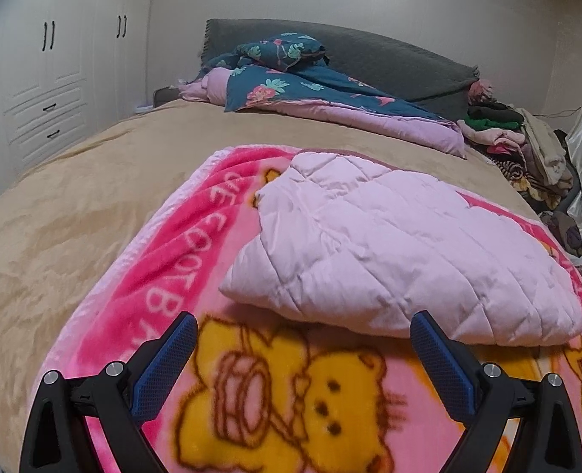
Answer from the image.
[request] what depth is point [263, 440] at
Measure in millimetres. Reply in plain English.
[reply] In this image, the depth of point [263, 440] is roughly 168 millimetres.
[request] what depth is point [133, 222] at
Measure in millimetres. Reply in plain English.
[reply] In this image, the depth of point [133, 222] is roughly 391 millimetres.
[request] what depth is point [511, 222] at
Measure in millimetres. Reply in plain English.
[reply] In this image, the depth of point [511, 222] is roughly 368 millimetres.
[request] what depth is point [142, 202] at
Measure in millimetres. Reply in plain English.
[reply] In this image, the depth of point [142, 202] is roughly 439 millimetres.
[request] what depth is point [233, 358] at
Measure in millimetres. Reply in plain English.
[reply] In this image, the depth of point [233, 358] is roughly 227 millimetres.
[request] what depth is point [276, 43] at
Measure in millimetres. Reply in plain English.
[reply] In this image, the depth of point [276, 43] is roughly 1137 millimetres.
